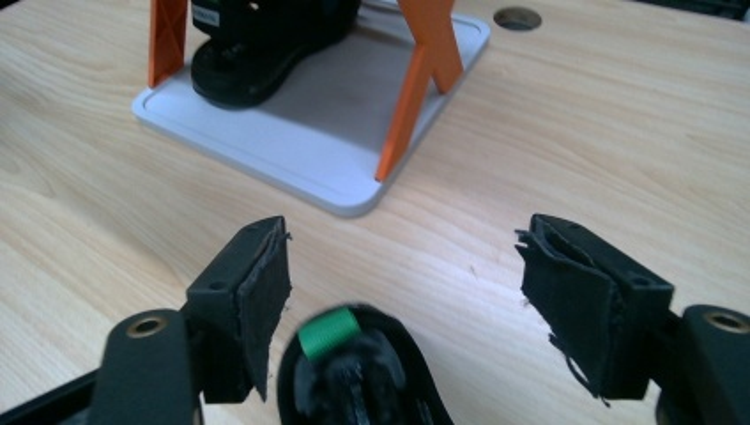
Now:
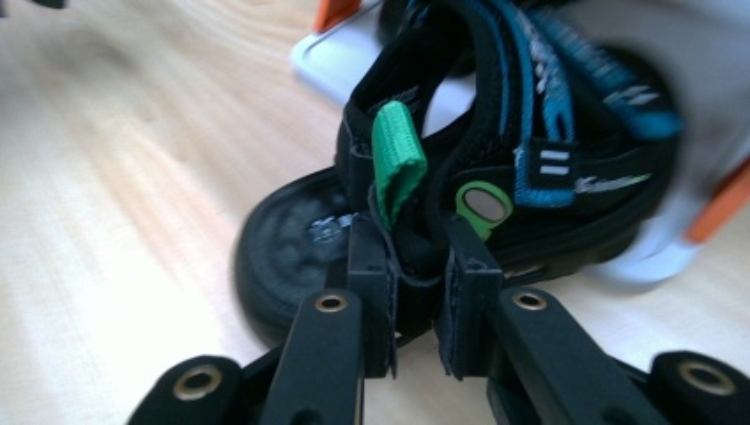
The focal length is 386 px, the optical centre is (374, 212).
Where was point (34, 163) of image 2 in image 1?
out of view
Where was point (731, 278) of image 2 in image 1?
[410, 199]
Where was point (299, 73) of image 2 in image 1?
[142, 119]
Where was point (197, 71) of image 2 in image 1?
[54, 128]
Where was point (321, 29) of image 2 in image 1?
[152, 85]
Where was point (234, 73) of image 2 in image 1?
[88, 126]
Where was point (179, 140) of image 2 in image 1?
[46, 182]
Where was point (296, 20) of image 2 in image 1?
[135, 79]
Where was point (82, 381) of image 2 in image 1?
out of view
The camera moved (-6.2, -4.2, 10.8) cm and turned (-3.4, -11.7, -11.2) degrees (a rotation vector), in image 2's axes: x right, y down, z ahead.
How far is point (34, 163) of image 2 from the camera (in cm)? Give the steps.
In image 1: out of view, so can't triangulate
Depth ~ 23.4 cm
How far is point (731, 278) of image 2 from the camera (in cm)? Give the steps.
In image 1: (410, 199)
Lens distortion: small
With the camera's turn undone = (410, 199) rotated by (3.4, 11.7, 11.2) degrees = (496, 191)
Shift in x = 496 - 731 = -235 px
Pixels from centre = 496 - 374 = 122 px
Depth = (focal length * move right - pixels from centre * move ahead) / shift = (386 * (-6.2) - 122 * 10.8) / (-235) = (-2393.2 - 1317.6) / (-235) = -3710.8 / (-235) = 15.8 cm
